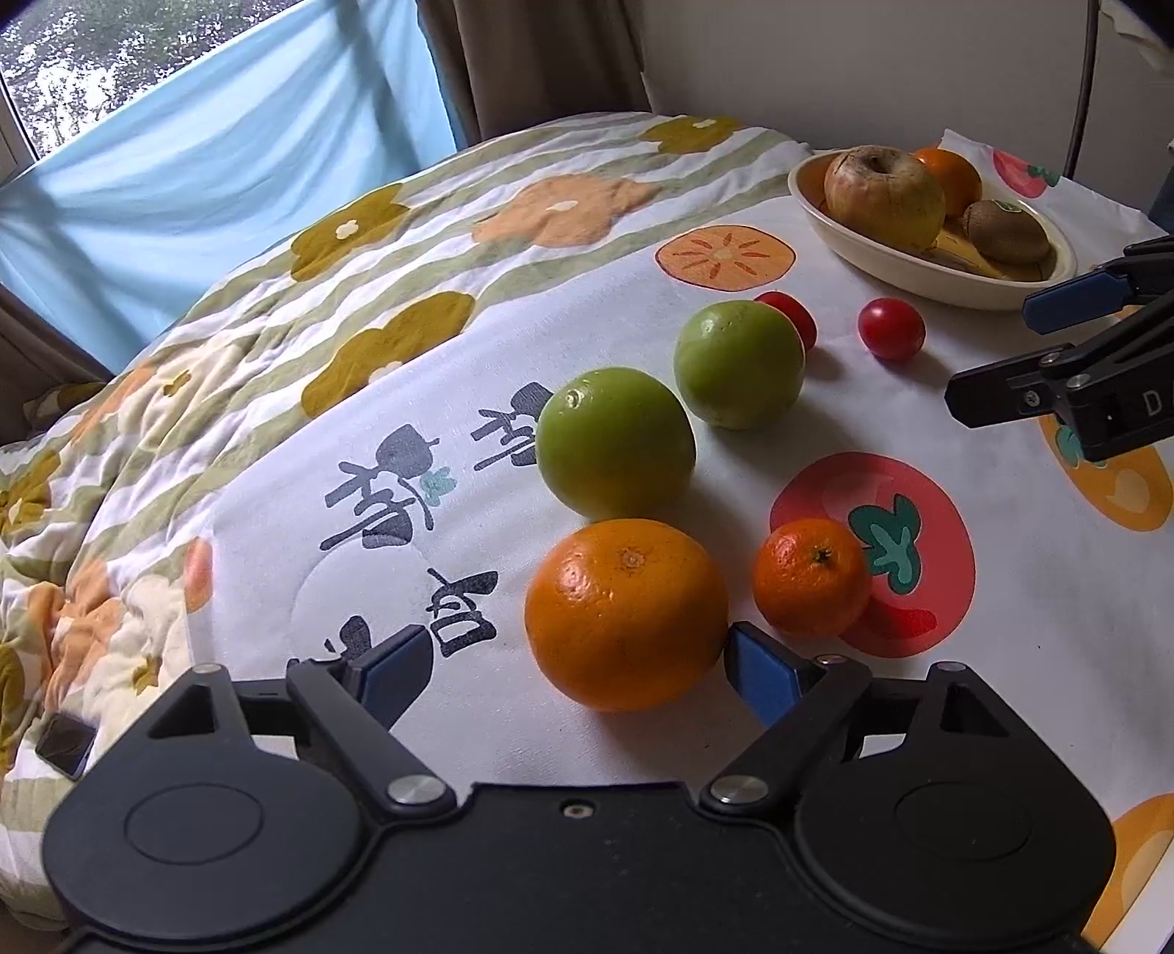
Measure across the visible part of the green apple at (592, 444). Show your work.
Physical size ≈ 5.5 cm
Edges: (535, 450), (693, 436)
Apparent size = √((693 - 535)² + (450 - 436)²) = 159 px
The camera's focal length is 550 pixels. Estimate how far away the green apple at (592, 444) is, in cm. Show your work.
Depth = focal length · physical size / apparent size = 550 · 5.5 / 159 = 19.0 cm
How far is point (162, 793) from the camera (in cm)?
4.8
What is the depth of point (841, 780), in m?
0.06
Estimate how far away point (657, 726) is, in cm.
16.1
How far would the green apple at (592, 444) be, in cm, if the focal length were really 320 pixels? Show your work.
Depth = focal length · physical size / apparent size = 320 · 5.5 / 159 = 11.1 cm
